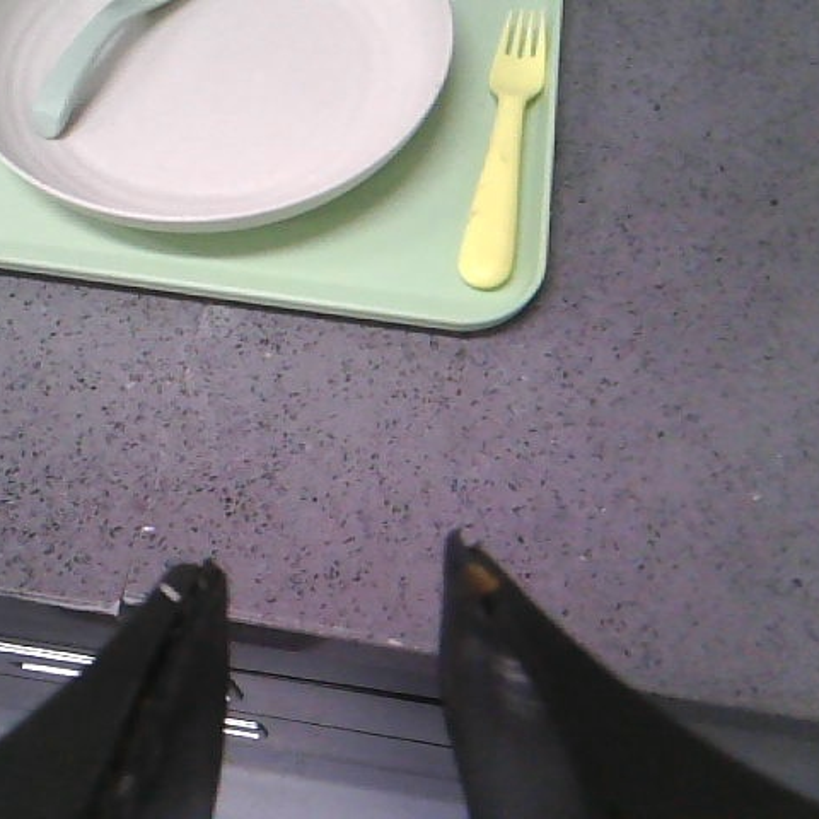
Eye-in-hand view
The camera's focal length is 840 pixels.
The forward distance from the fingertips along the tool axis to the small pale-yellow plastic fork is 330 mm.
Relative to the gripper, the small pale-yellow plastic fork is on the right.
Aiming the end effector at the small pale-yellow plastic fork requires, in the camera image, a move up.
